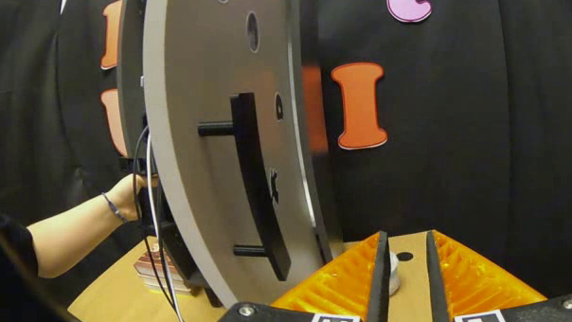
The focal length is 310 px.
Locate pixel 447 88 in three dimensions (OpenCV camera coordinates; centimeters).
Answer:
(23.3, -11.7, 38.4)

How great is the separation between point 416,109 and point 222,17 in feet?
1.22

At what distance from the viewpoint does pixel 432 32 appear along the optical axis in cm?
36.5

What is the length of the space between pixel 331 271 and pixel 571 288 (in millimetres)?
519

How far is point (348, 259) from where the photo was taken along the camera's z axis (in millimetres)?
121

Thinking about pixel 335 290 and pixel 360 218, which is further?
pixel 360 218

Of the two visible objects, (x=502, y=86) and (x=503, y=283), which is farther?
(x=502, y=86)

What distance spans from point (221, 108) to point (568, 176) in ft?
1.49

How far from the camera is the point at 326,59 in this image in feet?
1.32

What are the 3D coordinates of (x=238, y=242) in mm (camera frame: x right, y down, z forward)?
(-20, 35, 112)

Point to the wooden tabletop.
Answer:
(121, 313)

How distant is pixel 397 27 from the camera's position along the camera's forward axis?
373 millimetres

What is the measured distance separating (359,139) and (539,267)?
0.42 m

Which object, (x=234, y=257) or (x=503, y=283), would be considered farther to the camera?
(x=234, y=257)

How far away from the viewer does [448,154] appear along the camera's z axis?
41.2 cm

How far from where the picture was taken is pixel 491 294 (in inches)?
2.95

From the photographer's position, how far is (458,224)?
0.45m

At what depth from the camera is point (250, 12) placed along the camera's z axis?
0.13 m
